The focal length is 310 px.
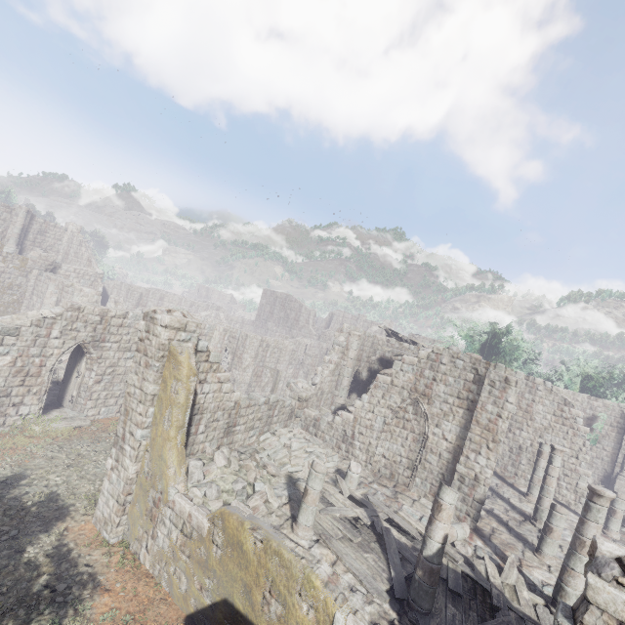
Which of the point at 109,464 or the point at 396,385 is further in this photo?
the point at 396,385

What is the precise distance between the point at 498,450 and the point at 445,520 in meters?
6.73

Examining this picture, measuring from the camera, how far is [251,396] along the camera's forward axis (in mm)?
15414

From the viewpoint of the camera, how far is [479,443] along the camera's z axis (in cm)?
1342

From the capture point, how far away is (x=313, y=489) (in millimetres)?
9844

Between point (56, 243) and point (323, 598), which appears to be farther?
point (56, 243)

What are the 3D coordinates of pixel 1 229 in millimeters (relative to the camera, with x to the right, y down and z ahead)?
(-33841, -9084, 34000)

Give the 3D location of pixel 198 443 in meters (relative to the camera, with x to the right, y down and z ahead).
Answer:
(-4.50, 5.19, 12.36)

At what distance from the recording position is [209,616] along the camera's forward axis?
303 inches

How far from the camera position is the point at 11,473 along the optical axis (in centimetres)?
1155

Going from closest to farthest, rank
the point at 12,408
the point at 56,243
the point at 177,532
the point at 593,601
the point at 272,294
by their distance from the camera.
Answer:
1. the point at 593,601
2. the point at 177,532
3. the point at 12,408
4. the point at 56,243
5. the point at 272,294

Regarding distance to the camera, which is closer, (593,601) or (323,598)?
(593,601)

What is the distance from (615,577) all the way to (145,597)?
406 inches

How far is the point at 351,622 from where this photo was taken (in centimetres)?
600

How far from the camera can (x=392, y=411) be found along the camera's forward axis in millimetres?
15719

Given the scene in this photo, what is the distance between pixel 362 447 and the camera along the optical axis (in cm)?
1616

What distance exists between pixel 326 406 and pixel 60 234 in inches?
1556

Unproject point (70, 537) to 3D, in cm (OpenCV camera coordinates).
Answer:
(-742, 691, 959)

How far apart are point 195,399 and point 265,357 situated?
57.2 feet

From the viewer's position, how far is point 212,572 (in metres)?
7.85

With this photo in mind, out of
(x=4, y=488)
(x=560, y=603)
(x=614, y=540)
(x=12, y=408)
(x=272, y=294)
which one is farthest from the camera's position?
(x=272, y=294)

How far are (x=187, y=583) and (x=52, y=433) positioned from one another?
11223 millimetres

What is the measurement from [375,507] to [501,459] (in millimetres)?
14104
